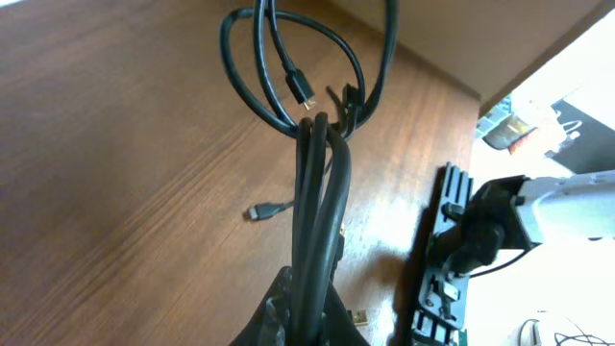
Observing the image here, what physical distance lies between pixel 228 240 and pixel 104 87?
300mm

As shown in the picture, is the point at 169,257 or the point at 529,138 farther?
the point at 529,138

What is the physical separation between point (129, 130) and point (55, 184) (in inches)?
4.42

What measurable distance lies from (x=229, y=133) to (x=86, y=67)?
235 millimetres

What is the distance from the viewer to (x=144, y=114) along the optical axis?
1.494 feet

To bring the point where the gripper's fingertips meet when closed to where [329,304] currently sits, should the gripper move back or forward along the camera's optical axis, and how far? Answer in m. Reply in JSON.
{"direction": "back", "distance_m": 0.024}

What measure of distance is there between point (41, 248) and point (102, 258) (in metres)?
0.058

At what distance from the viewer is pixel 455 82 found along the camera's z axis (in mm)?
829

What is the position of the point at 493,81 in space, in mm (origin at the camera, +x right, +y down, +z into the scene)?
(481, -240, 804)

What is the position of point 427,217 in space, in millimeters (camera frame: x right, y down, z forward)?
(202, 75, 530)

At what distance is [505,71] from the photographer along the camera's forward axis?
775mm

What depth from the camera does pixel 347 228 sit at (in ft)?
1.523

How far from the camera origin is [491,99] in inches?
32.93

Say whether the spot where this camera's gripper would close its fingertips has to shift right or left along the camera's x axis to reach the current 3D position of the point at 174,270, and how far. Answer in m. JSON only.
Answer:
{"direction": "left", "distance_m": 0.152}

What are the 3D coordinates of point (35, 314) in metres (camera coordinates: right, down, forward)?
(-0.260, 0.134, 0.294)

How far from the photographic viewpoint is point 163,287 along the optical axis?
34.1cm

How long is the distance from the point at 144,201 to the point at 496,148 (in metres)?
2.713

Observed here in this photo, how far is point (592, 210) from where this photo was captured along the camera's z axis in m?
0.296

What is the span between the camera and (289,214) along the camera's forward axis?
443 mm

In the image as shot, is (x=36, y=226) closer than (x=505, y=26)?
Yes

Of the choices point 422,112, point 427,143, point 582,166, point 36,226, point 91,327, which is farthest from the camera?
point 582,166

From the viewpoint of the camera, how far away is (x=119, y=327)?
1.015 feet

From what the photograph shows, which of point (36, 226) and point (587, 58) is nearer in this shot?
point (36, 226)

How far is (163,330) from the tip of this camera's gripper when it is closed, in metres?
0.299

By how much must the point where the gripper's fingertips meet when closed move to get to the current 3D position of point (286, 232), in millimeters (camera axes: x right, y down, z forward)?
(-28, 46, 330)

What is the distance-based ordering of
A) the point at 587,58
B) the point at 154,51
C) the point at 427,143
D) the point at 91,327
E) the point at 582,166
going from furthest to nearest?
1. the point at 582,166
2. the point at 587,58
3. the point at 427,143
4. the point at 154,51
5. the point at 91,327

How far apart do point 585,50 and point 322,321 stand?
2950mm
